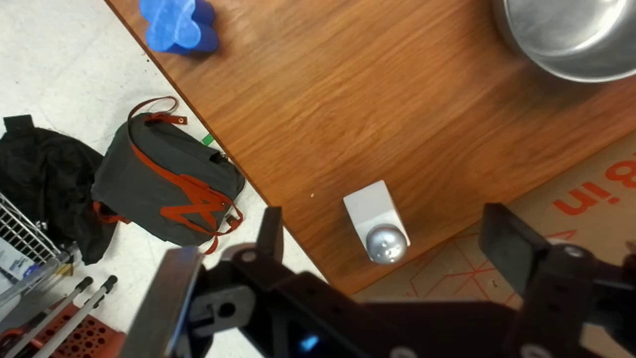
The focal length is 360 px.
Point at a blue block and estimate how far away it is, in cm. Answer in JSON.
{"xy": [181, 24], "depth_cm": 22.6}
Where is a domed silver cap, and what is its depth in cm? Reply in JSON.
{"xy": [386, 244], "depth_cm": 23.9}
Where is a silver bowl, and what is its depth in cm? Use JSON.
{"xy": [556, 44], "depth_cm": 26.0}
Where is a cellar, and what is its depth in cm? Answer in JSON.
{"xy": [375, 208], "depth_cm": 26.9}
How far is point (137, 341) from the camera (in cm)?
8.1
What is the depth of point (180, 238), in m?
1.017
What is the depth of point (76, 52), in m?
0.940
